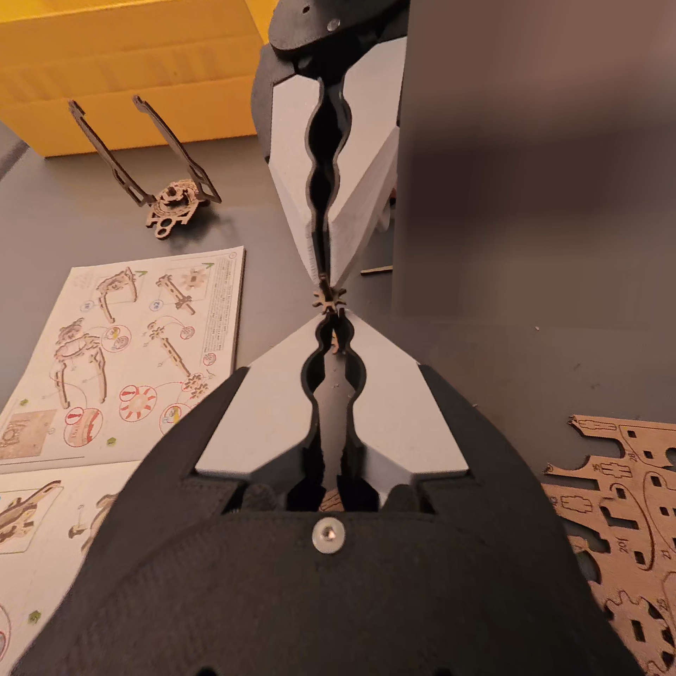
Q1. Find the depth of the thin dark wooden strip at x=325, y=287. (in mm) No need to be exact.
A1. 115

Q2. Is the dark wooden two-armed model assembly at x=185, y=200 in excess of 500 mm from the lens?
A2. no

Q3. how far apart the thin dark wooden strip at x=325, y=287 and the point at x=92, y=84
(in mm) No need to be exact.
A3. 333

Q4. Give me the range from the camera to the point at x=645, y=639. (in mm) No need to be exact.
A4. 108

Q5. What is the true 3D distance from the dark wooden two-armed model assembly at x=185, y=200 to the yellow bin at x=128, y=55, in mm? No need to be exact.
A5. 130

Q6. What distance separates the grey tabletop at x=475, y=358 from the camera, in mm? No need to be exact.
A6. 170

Q7. Find the depth of the point at x=607, y=550. (in mm) No need to be exact.
A7. 123

Q8. Please estimate how far the point at x=645, y=639 lies from the grey tabletop at x=475, y=358. (in mm) No need to be exact.
A8. 125

